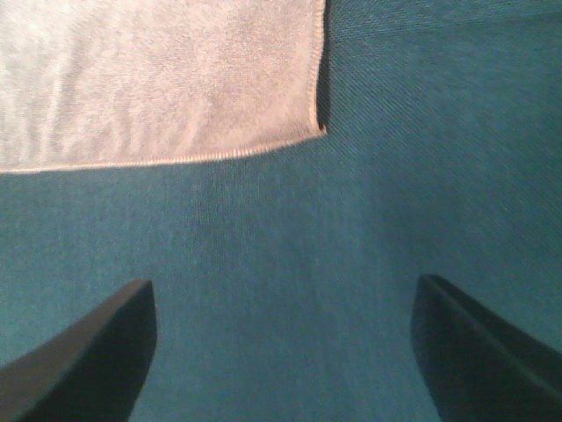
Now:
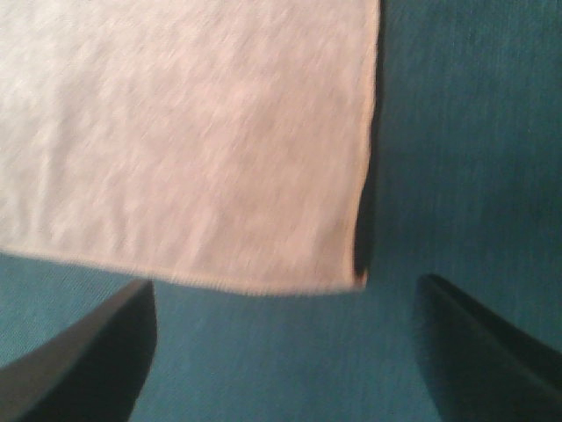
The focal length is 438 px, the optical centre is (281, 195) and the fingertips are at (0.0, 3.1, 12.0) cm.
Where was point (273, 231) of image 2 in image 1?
[255, 107]
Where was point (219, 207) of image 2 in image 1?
[211, 97]
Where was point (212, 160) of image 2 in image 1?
[203, 64]
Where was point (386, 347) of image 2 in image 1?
[342, 180]
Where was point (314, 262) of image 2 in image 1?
[288, 121]
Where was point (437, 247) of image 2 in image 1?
[373, 99]
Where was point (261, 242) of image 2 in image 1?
[246, 117]
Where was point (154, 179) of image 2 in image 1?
[155, 86]
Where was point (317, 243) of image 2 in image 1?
[289, 107]
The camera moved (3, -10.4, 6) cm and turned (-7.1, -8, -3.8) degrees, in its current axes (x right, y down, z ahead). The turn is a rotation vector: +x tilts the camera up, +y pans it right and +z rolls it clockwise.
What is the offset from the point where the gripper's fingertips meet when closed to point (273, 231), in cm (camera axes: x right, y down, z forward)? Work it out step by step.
In image 1: (255, 107)
Lens distortion: small
Corrected for the turn = (255, 107) rotated by (7.1, 8, 3.8) degrees = (324, 49)
Shift in y = 49 - 231 = -182 px
Pixels from centre = 49 - 195 = -146 px
Depth = (focal length * move down - pixels from centre * move ahead) / shift = (438 * (-10.4) - (-146) * 6) / (-182) = (-4555.2 - (-876)) / (-182) = -3679.2 / (-182) = 20.2 cm
Right of the camera = (x - centre x) * depth / focal length = (273 - 281) * 20.2 / 438 = -0.4 cm
Down from the camera = (y - centre y) * depth / focal length = (231 - 195) * 20.2 / 438 = 1.7 cm
From the fingertips = (right, down, depth) - fingertips = (-0.4, 1.7, 20.2) - (0.0, 3.1, 12.0) = (-0.4, -1.4, 8.2) cm
Would the fingertips close on that exact spot? no
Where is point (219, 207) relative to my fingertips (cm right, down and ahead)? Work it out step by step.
In image 1: (211, 97)
Lens distortion: small
Corrected for the turn = (211, 97) rotated by (7.1, 8, 3.8) degrees = (280, 37)
Shift in y = 37 - 207 = -170 px
Pixels from centre = 37 - 195 = -158 px
Depth = (focal length * move down - pixels from centre * move ahead) / shift = (438 * (-10.4) - (-158) * 6) / (-170) = (-4555.2 - (-948)) / (-170) = -3607.2 / (-170) = 21.2 cm
Right of the camera = (x - centre x) * depth / focal length = (219 - 281) * 21.2 / 438 = -3.0 cm
Down from the camera = (y - centre y) * depth / focal length = (207 - 195) * 21.2 / 438 = 0.6 cm
From the fingertips = (right, down, depth) - fingertips = (-3.0, 0.6, 21.2) - (0.0, 3.1, 12.0) = (-3.0, -2.5, 9.2) cm
Would the fingertips close on that exact spot? no
